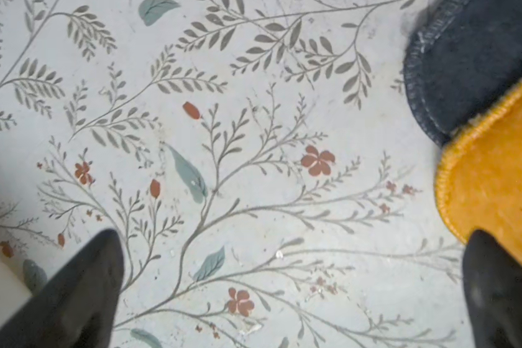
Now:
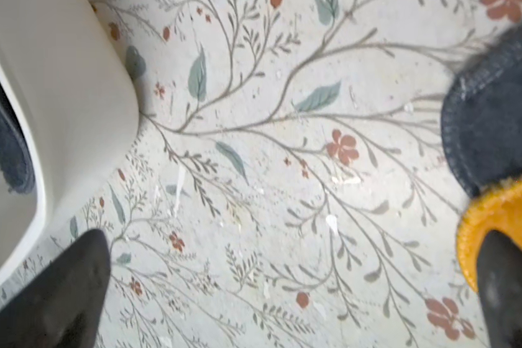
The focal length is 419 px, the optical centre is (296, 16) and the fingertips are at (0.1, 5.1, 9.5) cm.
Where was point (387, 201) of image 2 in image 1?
[286, 337]
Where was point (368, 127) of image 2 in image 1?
[254, 278]
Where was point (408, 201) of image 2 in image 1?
[301, 332]
